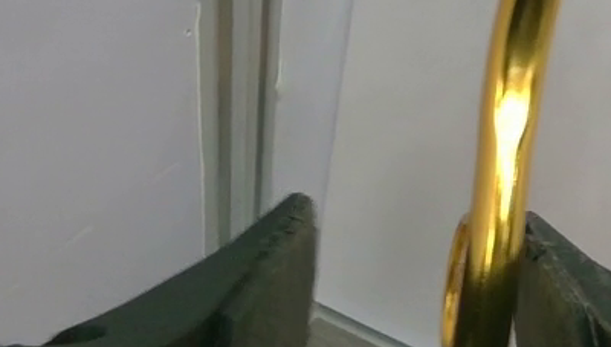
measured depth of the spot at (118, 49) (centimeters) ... 30
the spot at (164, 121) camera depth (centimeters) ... 35
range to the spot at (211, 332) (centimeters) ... 8
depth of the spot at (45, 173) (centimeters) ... 29
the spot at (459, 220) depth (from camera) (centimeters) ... 35
